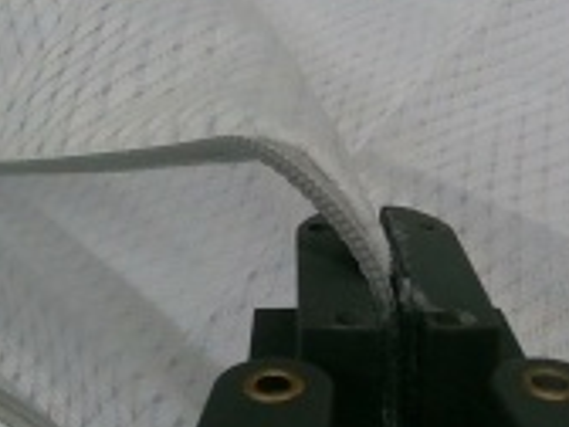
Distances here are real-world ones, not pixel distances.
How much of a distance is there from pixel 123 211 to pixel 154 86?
35 mm

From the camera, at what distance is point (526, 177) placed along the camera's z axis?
6.79 inches

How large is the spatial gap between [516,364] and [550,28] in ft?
0.50

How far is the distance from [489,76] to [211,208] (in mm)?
82

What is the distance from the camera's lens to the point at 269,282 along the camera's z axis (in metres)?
0.17

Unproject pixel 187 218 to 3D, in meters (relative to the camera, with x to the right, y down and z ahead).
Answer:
(-0.023, 0.001, 0.182)

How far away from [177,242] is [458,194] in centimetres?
6.8

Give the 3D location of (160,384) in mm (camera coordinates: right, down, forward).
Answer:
(-24, 34, 145)

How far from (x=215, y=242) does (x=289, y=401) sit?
0.11 meters

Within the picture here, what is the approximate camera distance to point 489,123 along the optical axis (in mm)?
186

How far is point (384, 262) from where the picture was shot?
95 mm

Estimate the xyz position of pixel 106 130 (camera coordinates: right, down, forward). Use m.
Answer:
(-0.039, -0.018, 0.165)

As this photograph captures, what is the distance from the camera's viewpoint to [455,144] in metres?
0.18

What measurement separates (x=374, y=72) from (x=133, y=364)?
0.10 metres

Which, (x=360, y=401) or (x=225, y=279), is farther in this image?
(x=225, y=279)

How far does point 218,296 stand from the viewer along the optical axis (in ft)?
0.55

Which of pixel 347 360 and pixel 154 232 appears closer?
pixel 347 360

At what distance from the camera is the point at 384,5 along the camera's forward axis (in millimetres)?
224

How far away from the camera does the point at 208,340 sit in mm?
156

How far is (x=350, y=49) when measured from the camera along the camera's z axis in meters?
0.21
